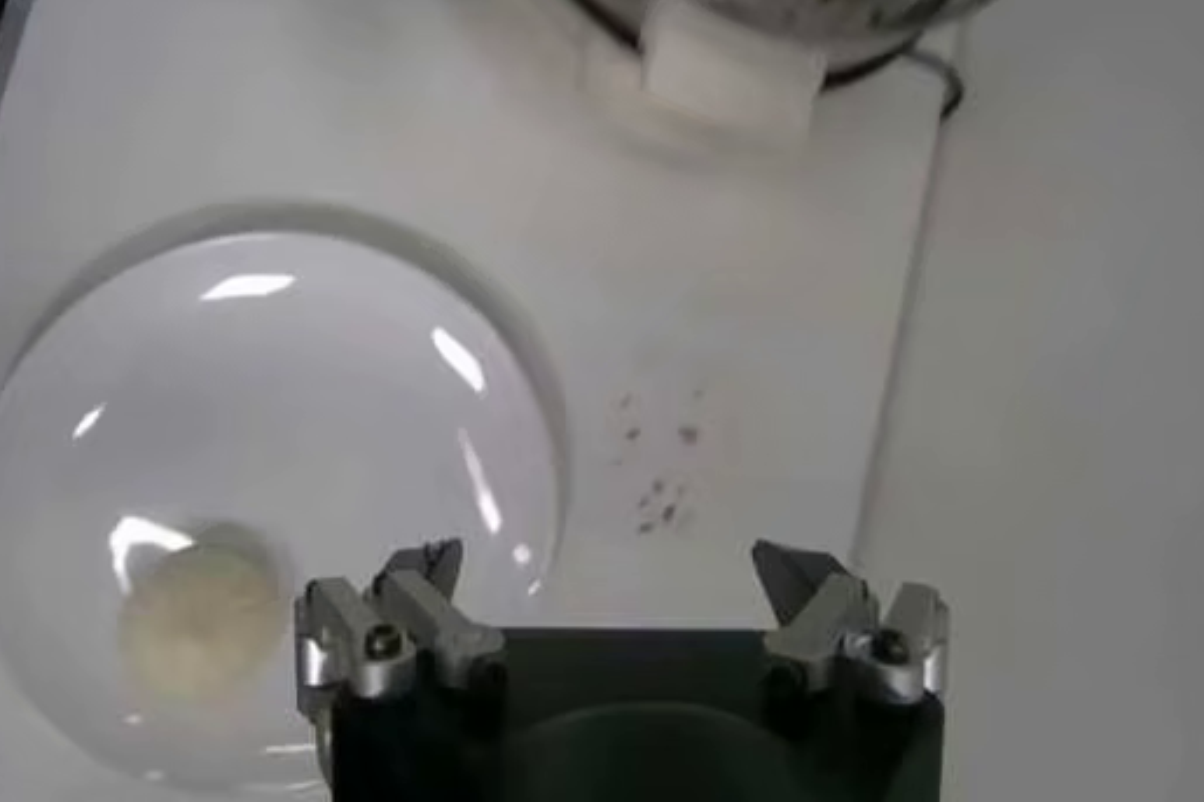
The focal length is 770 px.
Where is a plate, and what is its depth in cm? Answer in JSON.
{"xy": [272, 405], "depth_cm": 45.4}
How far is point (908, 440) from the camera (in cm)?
56.8
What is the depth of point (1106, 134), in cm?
45.9
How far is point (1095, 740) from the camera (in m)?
0.361
